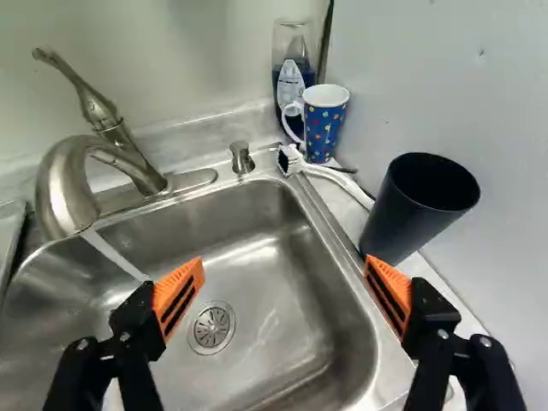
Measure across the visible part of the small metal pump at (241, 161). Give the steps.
Real size ~ 7.2 cm
Opposite edges: (235, 141), (245, 173)
Apparent size = sqrt((245 - 235)**2 + (173 - 141)**2) = 34 px
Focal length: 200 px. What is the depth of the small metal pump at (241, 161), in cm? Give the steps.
Distance from the camera = focal length * real size / apparent size = 200 * 7.2 / 34 = 42.4 cm
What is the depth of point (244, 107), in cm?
47.5
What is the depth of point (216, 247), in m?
0.550
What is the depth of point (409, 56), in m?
0.262
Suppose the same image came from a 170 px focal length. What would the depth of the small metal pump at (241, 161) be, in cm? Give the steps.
Distance from the camera = focal length * real size / apparent size = 170 * 7.2 / 34 = 36.0 cm
